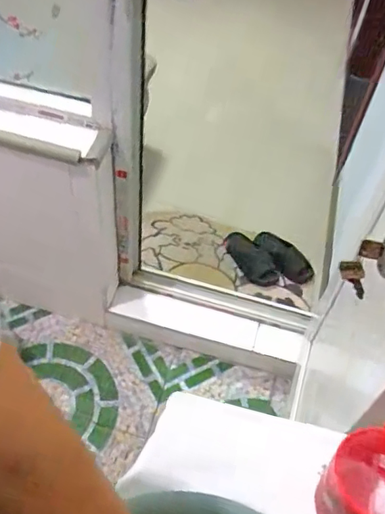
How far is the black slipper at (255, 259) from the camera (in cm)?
184.2
